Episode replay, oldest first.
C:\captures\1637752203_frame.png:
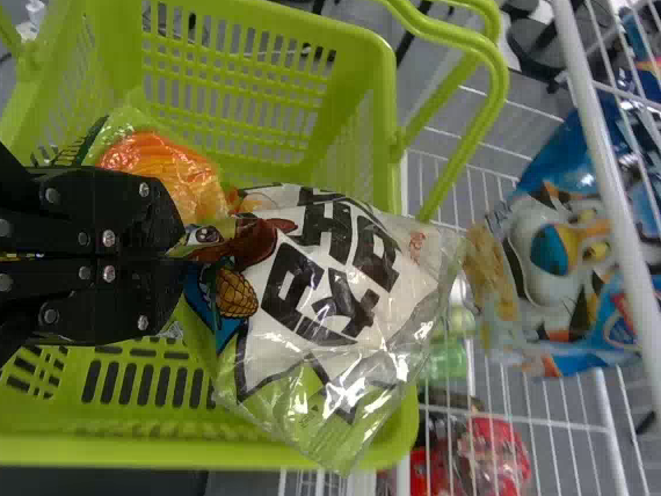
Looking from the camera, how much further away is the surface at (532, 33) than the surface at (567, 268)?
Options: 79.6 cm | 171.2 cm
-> 171.2 cm
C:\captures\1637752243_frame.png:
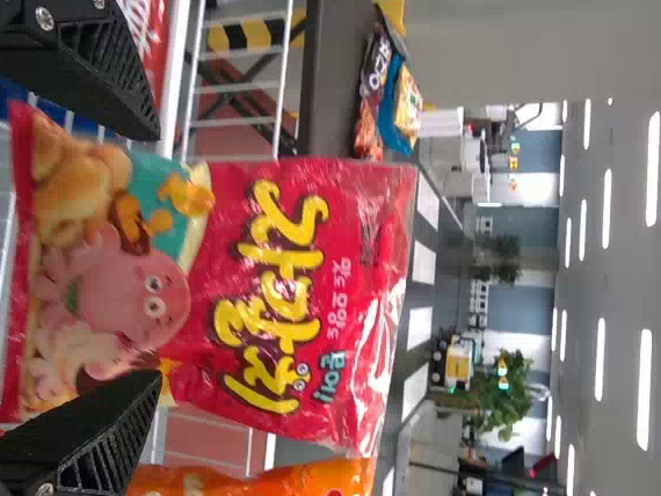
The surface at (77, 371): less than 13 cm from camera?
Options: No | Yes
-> No
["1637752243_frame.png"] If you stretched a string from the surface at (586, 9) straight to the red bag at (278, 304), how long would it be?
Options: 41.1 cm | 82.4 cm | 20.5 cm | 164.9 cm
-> 164.9 cm
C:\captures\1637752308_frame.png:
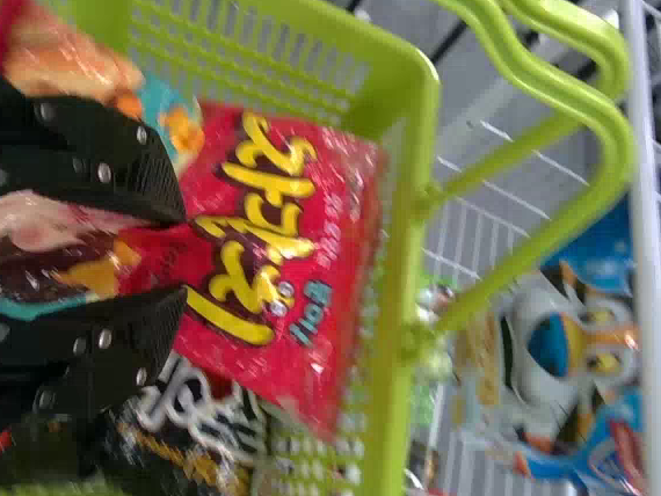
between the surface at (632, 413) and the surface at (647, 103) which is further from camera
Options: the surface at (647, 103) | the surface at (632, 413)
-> the surface at (632, 413)
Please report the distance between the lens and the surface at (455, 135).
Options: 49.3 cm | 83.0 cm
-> 49.3 cm
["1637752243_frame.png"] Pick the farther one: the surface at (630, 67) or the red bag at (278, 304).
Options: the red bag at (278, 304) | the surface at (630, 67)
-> the surface at (630, 67)
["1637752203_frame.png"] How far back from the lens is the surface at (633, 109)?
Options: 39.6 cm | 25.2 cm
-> 39.6 cm
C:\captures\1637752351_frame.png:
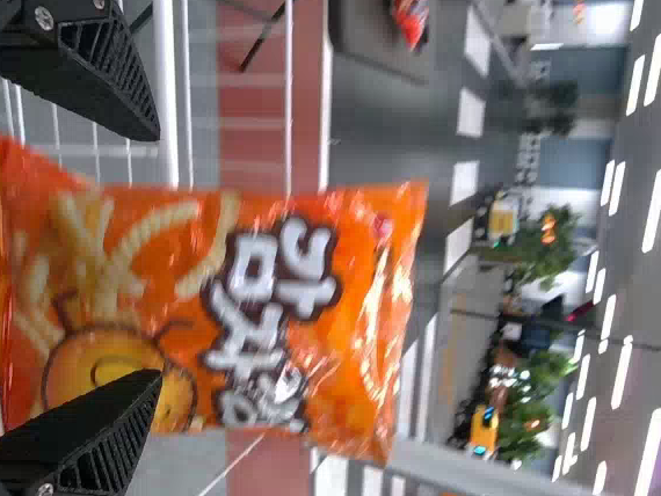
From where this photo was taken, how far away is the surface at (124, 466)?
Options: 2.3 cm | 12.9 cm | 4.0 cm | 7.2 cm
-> 12.9 cm
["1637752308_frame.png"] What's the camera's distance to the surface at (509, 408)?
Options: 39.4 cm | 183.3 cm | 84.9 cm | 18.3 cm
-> 39.4 cm
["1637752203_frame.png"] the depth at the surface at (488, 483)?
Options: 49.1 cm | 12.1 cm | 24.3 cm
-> 49.1 cm
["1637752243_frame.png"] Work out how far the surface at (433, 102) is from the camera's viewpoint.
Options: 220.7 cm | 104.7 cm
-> 220.7 cm
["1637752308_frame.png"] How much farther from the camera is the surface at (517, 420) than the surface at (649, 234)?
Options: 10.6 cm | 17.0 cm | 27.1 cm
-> 17.0 cm
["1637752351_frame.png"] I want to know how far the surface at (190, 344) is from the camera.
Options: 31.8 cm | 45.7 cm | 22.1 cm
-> 22.1 cm
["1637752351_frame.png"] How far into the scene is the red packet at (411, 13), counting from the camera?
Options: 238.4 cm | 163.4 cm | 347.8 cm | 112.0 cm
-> 112.0 cm
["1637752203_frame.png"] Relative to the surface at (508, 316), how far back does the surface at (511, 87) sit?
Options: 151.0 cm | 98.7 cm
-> 151.0 cm
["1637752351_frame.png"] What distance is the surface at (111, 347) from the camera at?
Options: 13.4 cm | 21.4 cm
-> 21.4 cm
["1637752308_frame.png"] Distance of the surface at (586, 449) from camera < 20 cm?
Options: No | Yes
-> No
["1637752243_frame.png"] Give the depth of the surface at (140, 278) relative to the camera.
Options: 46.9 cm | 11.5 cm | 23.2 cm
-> 23.2 cm
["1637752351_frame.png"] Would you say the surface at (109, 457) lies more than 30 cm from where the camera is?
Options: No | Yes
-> No
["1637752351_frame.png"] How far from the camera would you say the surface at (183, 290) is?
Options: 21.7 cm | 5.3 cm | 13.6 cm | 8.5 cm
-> 21.7 cm
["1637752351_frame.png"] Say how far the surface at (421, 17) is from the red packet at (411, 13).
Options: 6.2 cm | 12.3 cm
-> 6.2 cm
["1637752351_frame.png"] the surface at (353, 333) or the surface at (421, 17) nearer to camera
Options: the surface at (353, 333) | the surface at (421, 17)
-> the surface at (353, 333)
